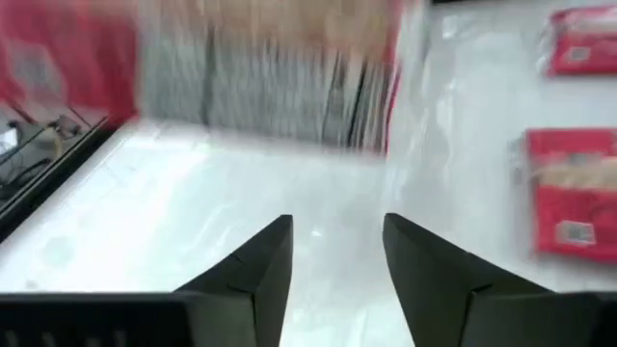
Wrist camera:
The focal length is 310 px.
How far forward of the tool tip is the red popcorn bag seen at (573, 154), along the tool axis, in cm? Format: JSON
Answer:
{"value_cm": 9.2}
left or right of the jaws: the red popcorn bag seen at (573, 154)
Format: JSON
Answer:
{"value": "right"}
